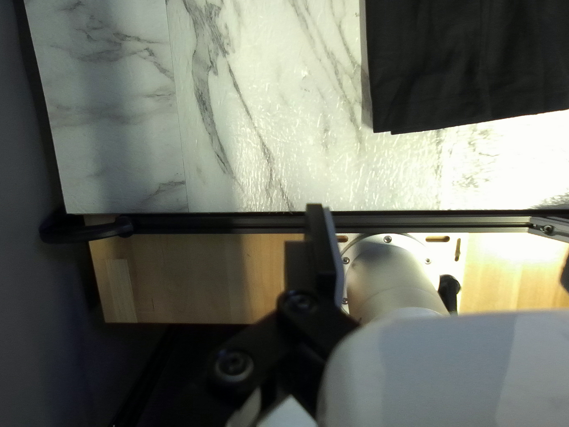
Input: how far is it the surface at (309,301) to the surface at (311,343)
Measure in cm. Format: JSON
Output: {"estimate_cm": 1.2}
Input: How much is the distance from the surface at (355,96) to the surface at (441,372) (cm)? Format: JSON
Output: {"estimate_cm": 42.9}
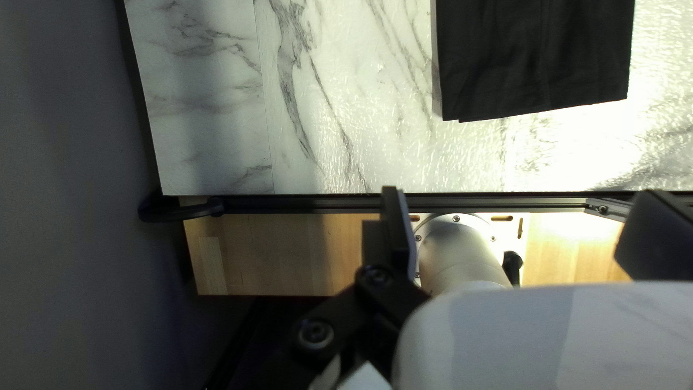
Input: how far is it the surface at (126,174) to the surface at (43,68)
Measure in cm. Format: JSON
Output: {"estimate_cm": 15.1}
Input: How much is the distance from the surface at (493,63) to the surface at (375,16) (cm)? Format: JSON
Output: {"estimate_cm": 14.1}
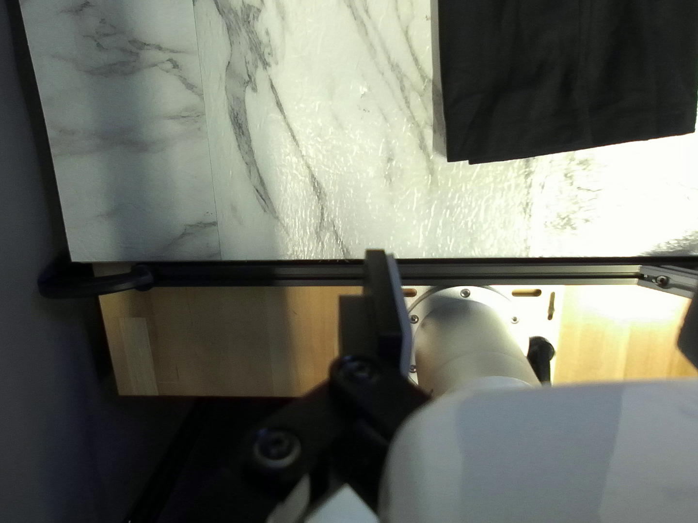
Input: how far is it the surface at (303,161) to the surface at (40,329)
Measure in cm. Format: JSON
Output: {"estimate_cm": 31.0}
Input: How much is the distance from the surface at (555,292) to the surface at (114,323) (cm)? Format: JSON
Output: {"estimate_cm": 45.7}
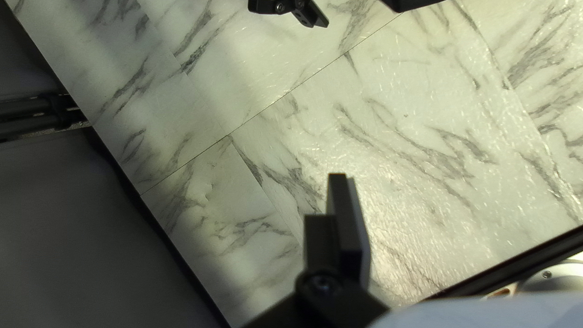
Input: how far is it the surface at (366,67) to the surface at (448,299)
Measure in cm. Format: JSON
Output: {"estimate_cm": 29.7}
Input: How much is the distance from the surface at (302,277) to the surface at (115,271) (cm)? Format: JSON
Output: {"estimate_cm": 52.3}
